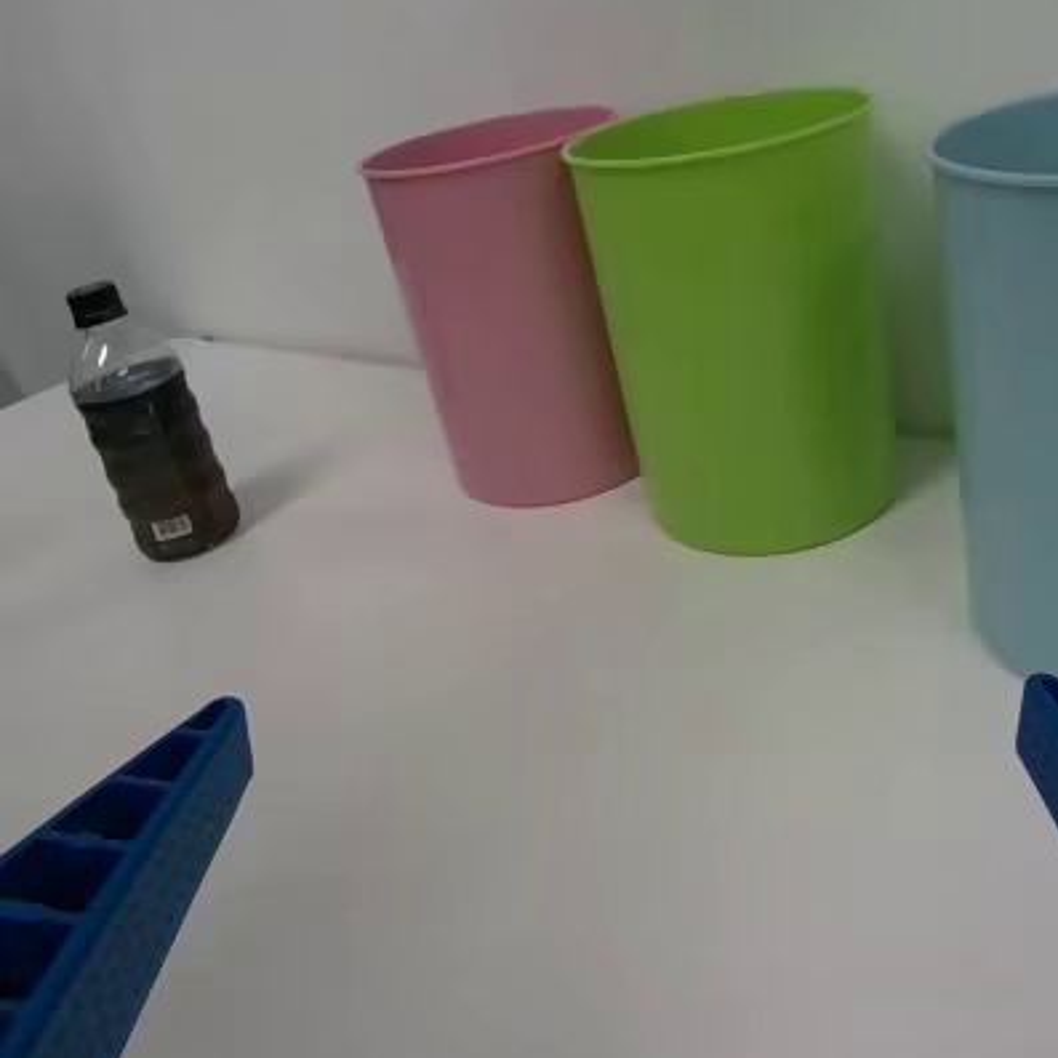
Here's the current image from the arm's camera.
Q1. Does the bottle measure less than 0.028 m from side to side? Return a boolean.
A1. false

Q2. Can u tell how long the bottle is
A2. Around 0.180 m, longest side.

